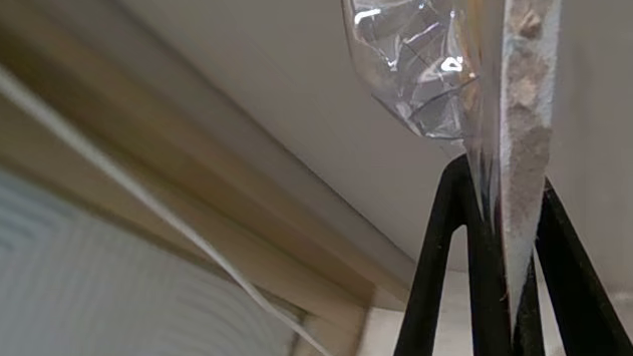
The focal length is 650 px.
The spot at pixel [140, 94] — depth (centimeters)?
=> 44
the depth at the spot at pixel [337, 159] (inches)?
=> 20
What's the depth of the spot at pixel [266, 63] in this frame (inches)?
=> 15
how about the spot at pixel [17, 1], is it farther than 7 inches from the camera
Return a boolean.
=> True
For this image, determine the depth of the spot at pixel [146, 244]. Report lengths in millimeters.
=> 545
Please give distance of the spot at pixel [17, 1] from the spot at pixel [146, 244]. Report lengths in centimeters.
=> 23
